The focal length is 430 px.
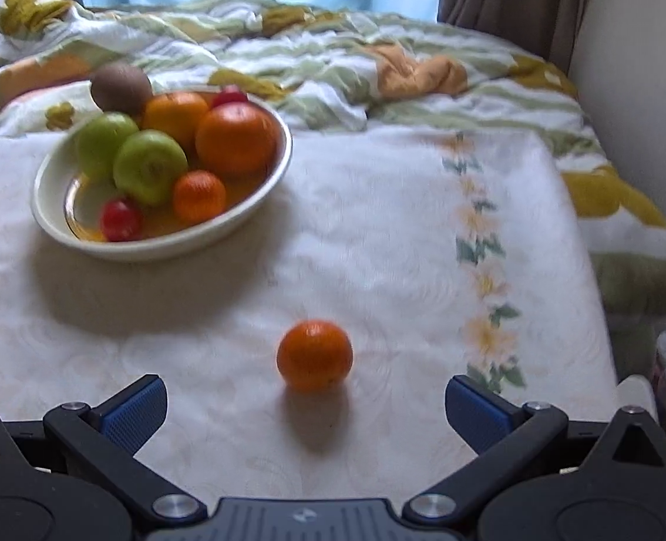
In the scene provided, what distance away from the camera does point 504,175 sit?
1.134ft

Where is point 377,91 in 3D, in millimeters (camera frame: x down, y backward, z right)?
(-331, -767, 87)

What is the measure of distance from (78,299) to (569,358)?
306 mm

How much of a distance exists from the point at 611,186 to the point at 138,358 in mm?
577

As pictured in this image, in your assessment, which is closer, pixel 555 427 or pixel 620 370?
pixel 555 427

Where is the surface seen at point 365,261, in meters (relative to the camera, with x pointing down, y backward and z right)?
(-0.006, -0.279, 0.020)

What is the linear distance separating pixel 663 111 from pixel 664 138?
0.197ft

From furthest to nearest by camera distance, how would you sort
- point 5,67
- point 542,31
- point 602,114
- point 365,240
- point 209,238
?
point 542,31
point 602,114
point 5,67
point 365,240
point 209,238

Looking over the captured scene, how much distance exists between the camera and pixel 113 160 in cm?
28.4

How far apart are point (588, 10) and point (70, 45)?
1352 mm

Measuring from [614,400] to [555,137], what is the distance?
65.9cm

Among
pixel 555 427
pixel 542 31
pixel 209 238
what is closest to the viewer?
pixel 555 427

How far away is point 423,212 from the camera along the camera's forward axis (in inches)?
12.27

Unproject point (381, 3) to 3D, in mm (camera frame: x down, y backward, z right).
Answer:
(-916, -1306, 181)

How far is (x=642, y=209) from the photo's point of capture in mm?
463

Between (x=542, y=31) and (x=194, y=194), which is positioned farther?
(x=542, y=31)

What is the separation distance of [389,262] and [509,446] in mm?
210

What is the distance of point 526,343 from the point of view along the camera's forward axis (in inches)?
9.58

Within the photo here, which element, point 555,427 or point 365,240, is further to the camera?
point 365,240

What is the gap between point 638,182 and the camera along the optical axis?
0.800 meters

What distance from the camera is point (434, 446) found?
0.204 metres

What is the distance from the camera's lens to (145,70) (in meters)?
0.801

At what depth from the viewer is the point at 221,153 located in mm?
291
